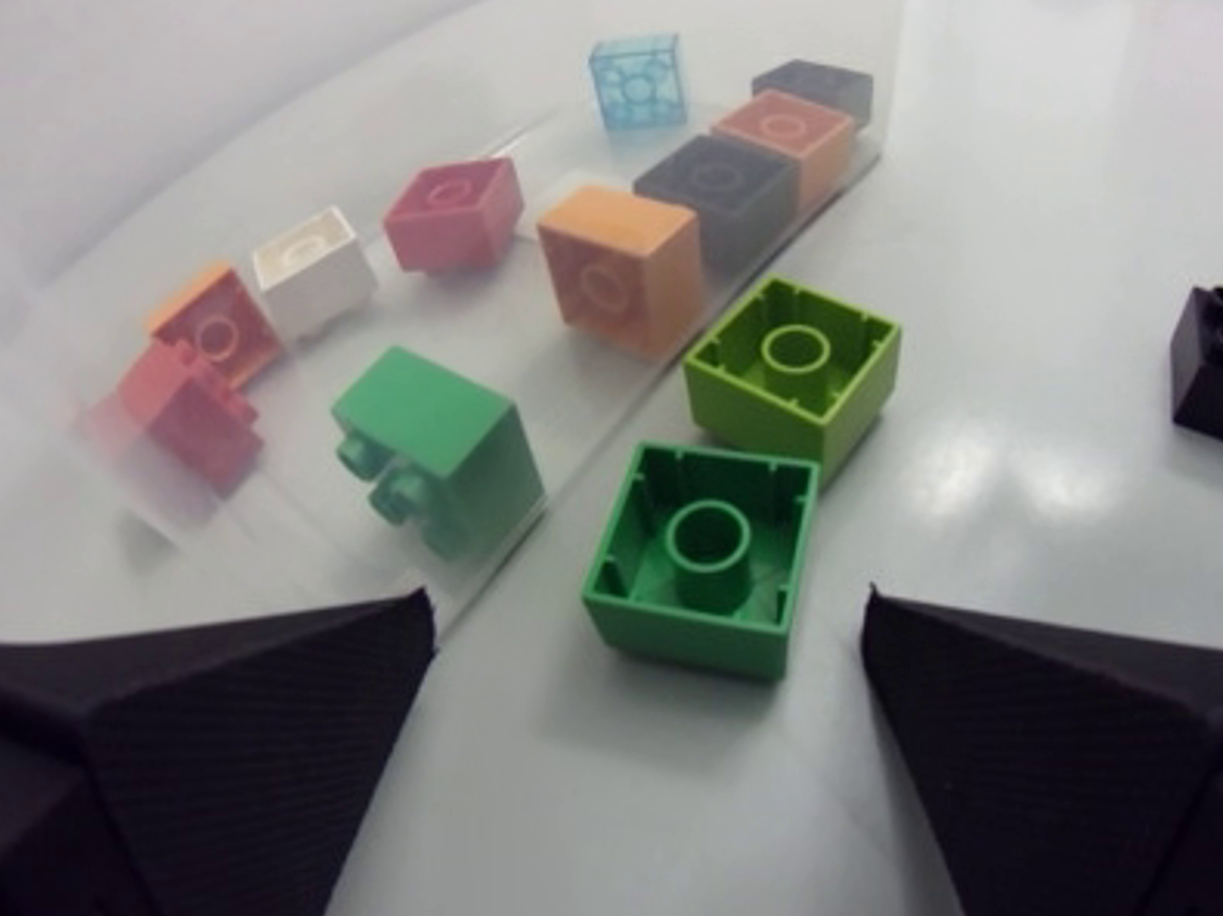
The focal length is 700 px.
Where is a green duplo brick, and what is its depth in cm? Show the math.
Location: (692, 580)
Edge pixels: (678, 660), (718, 450)
Size in the image = √((718 - 678)² + (660 - 450)²) = 214 px
Real size ≈ 3.5 cm
Depth = focal length · real size / size in the image = 700 · 3.5 / 214 = 11.4 cm
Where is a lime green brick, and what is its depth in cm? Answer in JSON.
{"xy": [787, 372], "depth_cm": 12.9}
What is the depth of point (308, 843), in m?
0.06
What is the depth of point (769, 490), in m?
0.12
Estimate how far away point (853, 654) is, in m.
0.11
